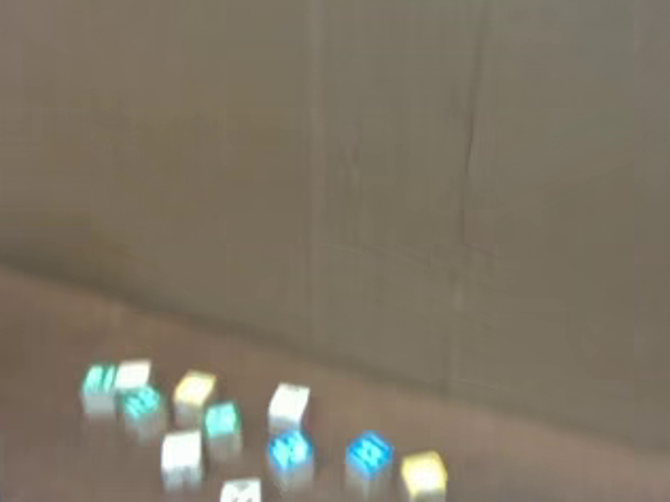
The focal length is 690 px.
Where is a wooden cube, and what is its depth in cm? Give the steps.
Position in the image: (181, 450)
Opposite edges: (182, 433), (182, 488)
Apparent size = 488 - 433 = 55 px
True size ~ 4.5 cm
Depth = focal length * true size / apparent size = 690 * 4.5 / 55 = 56.5 cm
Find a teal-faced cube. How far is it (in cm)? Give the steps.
Position in the image: (289, 447)
Opposite edges: (290, 431), (290, 490)
Apparent size = 490 - 431 = 59 px
True size ~ 5.0 cm
Depth = focal length * true size / apparent size = 690 * 5.0 / 59 = 58.5 cm
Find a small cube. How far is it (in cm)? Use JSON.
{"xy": [242, 492], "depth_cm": 54.2}
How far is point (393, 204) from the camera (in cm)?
61.6
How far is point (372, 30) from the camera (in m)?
0.55
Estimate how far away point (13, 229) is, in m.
0.88
